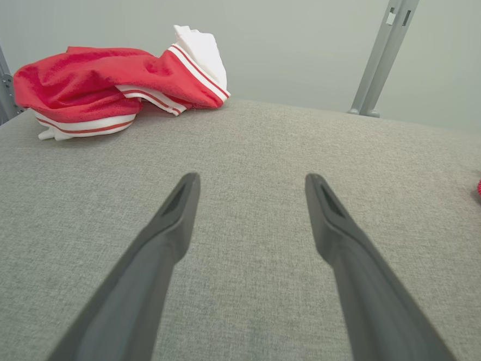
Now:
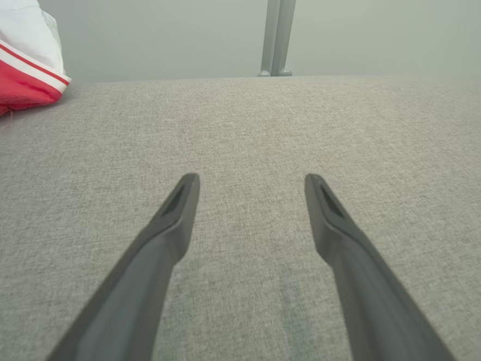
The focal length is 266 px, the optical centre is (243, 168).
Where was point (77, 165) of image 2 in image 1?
[239, 150]
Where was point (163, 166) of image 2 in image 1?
[292, 162]
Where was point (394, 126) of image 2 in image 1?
[468, 174]
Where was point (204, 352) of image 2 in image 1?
[320, 264]
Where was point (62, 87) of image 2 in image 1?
[224, 98]
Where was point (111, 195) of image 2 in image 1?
[262, 172]
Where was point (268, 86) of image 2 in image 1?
[365, 123]
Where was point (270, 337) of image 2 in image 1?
hidden
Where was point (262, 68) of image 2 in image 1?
[353, 106]
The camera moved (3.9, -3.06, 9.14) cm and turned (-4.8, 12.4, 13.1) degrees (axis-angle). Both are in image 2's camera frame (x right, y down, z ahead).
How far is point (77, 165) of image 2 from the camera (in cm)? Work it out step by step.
In image 1: (239, 150)
Lens distortion: small
Without the rotation = (239, 150) rotated by (4.8, -12.4, -13.1) degrees = (174, 135)
Disparity in x = 174 - 77 = 97 px
Pixels from centre = 174 - 243 = -69 px
Depth = (focal length × move right - pixels from centre × move ahead) / disparity = (266 × 3.9 - (-69) × 9.14) / 97 = (1037.4 - (-630.66)) / 97 = 1668.06 / 97 = 17.2 cm
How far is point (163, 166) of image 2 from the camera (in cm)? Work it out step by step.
In image 1: (292, 162)
Lens distortion: small
Without the rotation = (292, 162) rotated by (4.8, -12.4, -13.1) degrees = (229, 136)
Disparity in x = 229 - 163 = 66 px
Pixels from centre = 229 - 243 = -14 px
Depth = (focal length × move right - pixels from centre × move ahead) / disparity = (266 × 3.9 - (-14) × 9.14) / 66 = (1037.4 - (-127.96)) / 66 = 1165.36 / 66 = 17.7 cm
